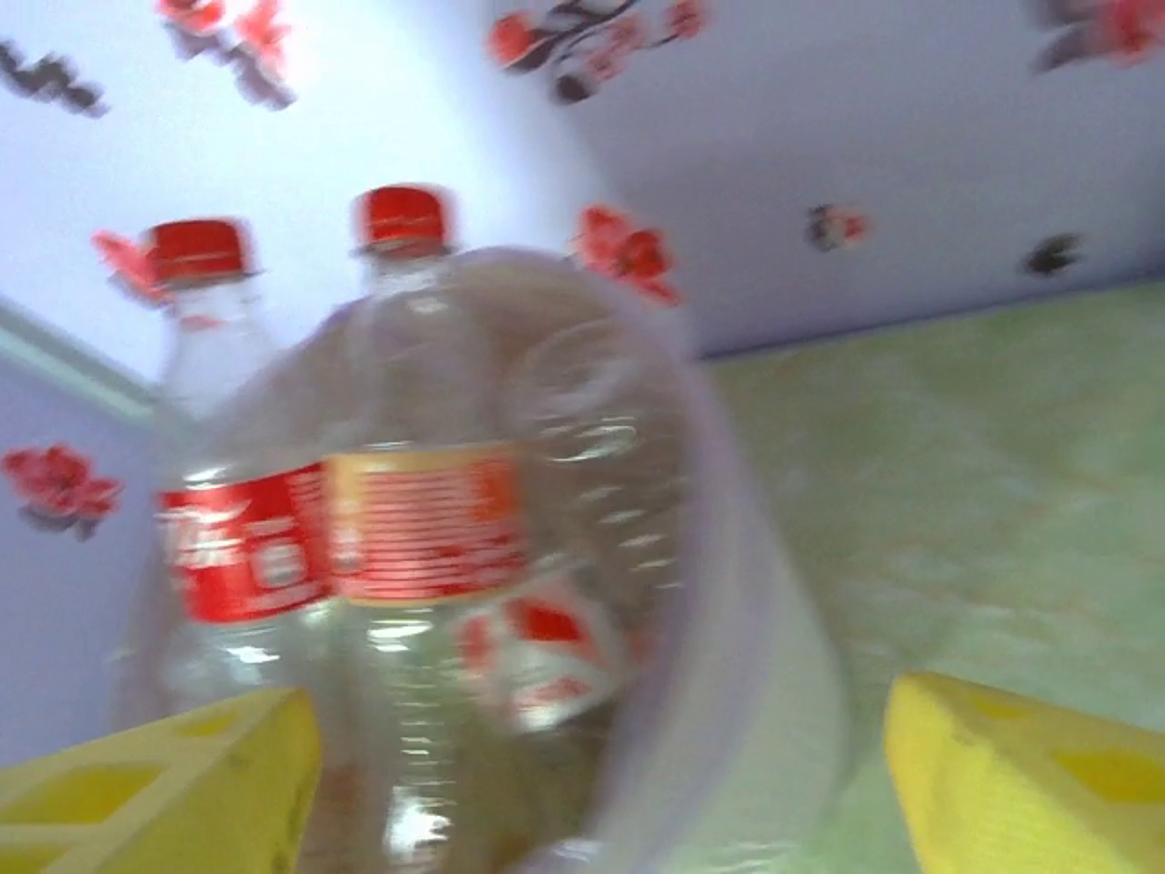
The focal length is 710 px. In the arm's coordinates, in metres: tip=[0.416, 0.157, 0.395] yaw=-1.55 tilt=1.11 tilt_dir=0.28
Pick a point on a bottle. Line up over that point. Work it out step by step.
Bottle: at (241, 499)
Spot straight below the gripper: below the picture
Error right in the picture ≈ -0.142 m
Error up in the picture ≈ 0.090 m
Picture right, in the arm's axes = (cos(yaw), sin(yaw)) = (cos(-1.55), sin(-1.55)) = (0.021, -1.000)
Picture up, in the arm's axes = (-sin(yaw), cos(yaw)) = (1.000, 0.021)
Move = error right × picture right + error up × picture up = -0.142 × (0.021, -1.000) + 0.090 × (1.000, 0.021) = (0.087, 0.144) m
Goal = tip + move = (0.416, 0.157) + (0.087, 0.144) = (0.503, 0.301) m
Length of the move = √(0.087² + 0.144²) = 0.168 m
Lined up before moving (within 0.02 m)? 0.168 ≥ 0.02, so no
